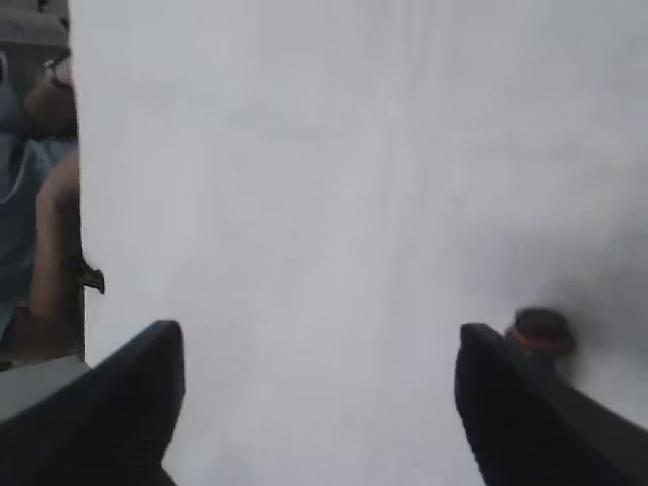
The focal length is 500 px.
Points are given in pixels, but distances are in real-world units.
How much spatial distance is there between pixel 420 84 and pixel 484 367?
0.376ft

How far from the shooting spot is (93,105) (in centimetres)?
46.1

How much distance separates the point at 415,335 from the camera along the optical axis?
0.204 m

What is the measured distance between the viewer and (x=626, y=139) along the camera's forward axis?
0.137 meters

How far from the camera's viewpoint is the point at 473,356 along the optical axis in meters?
0.109

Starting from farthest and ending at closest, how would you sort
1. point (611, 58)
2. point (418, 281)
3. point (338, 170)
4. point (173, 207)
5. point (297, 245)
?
point (173, 207) > point (297, 245) > point (338, 170) > point (418, 281) > point (611, 58)

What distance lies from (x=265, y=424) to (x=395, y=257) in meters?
0.152

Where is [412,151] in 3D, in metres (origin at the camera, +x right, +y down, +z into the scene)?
(0.034, -0.027, 0.192)

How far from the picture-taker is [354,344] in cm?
23.1

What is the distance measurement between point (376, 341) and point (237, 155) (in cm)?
13.6

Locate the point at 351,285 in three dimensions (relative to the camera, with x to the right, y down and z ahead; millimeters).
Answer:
(12, 30, 229)

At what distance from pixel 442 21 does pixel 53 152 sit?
1067 mm

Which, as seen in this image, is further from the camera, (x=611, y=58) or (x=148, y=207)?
(x=148, y=207)

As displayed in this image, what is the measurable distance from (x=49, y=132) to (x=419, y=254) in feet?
3.657

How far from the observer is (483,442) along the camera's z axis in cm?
10.5

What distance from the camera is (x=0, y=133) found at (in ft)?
3.329

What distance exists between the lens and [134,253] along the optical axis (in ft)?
1.407

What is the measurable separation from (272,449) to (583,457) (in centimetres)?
25.3

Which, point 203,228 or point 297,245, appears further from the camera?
point 203,228

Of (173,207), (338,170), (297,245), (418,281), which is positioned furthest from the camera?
(173,207)

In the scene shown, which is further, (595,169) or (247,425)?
(247,425)

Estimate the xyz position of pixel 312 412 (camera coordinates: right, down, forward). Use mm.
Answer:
(-7, 100, 261)

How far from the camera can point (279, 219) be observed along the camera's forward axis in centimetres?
26.5
